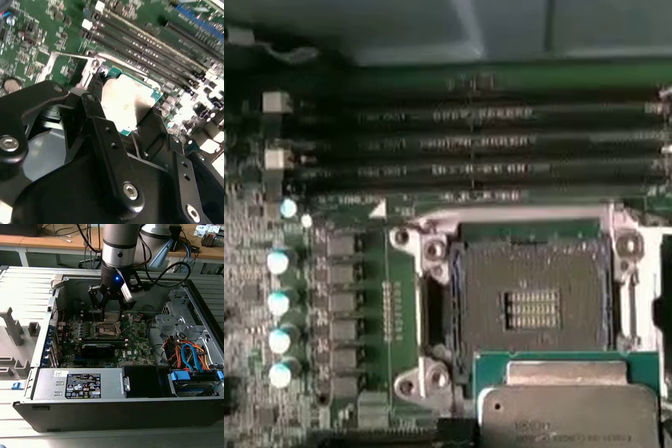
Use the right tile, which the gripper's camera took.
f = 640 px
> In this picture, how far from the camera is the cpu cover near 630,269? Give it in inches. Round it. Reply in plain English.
The range from the camera to the cpu cover near 630,269 is 9 in.
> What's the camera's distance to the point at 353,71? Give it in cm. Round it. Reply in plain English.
The camera sees the point at 353,71 at a depth of 24 cm.
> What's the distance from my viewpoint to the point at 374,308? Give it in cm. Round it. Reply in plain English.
Relative to the camera, the point at 374,308 sits at a depth of 25 cm.
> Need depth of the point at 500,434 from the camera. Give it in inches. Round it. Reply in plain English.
In camera coordinates, the point at 500,434 has a depth of 6 in.
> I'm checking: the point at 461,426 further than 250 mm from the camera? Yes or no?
No.
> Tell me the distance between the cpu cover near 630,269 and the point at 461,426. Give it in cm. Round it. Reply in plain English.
From the cpu cover near 630,269 to the point at 461,426 it is 10 cm.
